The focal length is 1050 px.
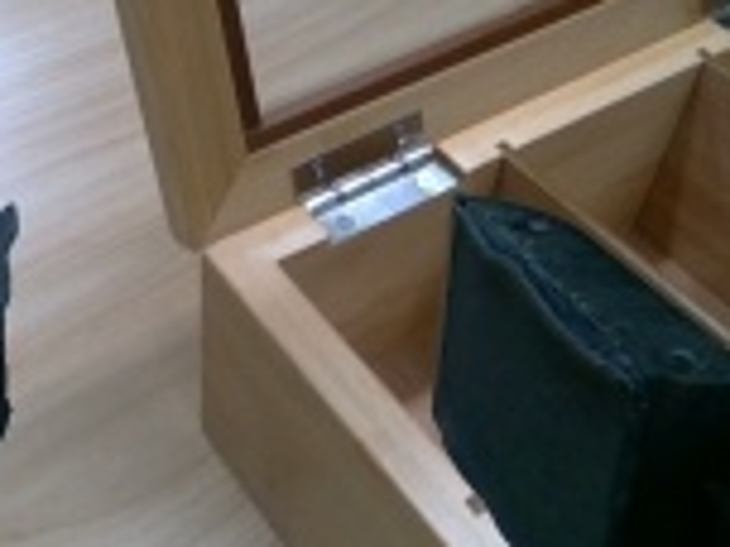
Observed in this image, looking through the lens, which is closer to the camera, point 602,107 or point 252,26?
point 252,26

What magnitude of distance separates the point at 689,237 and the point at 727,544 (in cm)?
25.7

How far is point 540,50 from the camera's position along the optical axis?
27.7 cm

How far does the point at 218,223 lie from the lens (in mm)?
235

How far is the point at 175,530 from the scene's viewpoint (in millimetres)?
267

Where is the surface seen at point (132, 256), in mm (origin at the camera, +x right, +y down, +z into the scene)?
(-74, -5, 325)

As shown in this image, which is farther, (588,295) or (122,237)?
(122,237)

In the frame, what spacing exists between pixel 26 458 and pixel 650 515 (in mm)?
226

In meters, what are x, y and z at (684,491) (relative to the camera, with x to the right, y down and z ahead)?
(0.021, 0.015, 0.079)

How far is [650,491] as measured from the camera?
79mm

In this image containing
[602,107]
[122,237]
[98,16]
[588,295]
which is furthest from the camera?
[98,16]

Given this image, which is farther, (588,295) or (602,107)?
(602,107)

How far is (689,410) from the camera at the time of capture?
7.7 centimetres

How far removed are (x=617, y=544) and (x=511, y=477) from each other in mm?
14

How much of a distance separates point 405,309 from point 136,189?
0.110m

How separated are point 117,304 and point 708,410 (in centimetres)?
25.4

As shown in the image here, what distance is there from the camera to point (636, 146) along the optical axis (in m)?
0.303

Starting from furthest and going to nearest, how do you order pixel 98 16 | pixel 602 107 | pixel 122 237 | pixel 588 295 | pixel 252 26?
pixel 98 16, pixel 122 237, pixel 602 107, pixel 252 26, pixel 588 295

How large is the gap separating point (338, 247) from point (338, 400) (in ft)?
0.151

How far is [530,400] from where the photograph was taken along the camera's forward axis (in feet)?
0.294

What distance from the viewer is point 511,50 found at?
10.69 inches

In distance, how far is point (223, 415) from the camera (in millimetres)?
266

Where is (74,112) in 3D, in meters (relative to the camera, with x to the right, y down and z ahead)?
(-0.105, -0.059, 0.366)
